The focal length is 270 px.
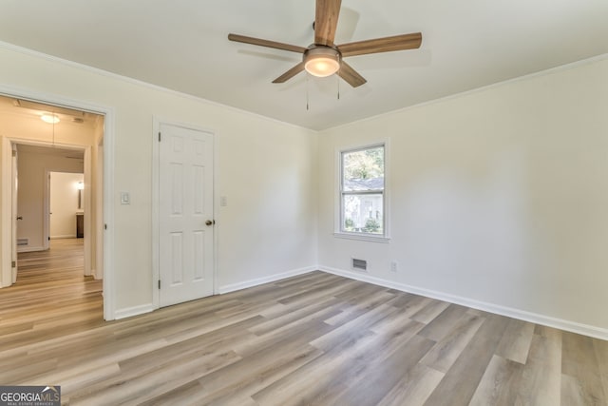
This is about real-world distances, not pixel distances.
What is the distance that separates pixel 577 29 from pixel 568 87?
0.72 m

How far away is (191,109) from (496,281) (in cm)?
405

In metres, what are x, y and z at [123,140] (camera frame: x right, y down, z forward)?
(-1.92, -0.66, 2.84)

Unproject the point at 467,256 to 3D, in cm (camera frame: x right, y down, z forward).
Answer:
(191, 62, 312)

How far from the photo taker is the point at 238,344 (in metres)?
2.25

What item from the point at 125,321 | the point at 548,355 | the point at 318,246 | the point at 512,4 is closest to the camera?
the point at 512,4

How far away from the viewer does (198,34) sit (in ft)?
6.94

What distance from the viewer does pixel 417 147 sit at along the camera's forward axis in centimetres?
355

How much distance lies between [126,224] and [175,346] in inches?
55.4

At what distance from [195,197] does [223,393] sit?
2253 millimetres

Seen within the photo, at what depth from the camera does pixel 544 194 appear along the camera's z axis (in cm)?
265

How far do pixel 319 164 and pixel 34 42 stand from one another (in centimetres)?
368

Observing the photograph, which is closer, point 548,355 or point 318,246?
point 548,355

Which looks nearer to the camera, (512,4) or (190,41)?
(512,4)

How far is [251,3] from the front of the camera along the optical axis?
1.80 meters

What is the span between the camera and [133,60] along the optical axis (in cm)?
249

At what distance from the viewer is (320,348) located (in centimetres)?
221

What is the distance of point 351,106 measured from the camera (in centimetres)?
357

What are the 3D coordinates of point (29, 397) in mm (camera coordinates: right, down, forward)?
(-1665, 1183, 1627)

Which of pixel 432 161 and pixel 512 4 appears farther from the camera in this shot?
pixel 432 161

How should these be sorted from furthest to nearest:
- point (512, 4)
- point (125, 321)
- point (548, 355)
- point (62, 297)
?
point (62, 297) > point (125, 321) > point (548, 355) > point (512, 4)

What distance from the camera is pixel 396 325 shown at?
8.59ft

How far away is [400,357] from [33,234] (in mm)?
8627
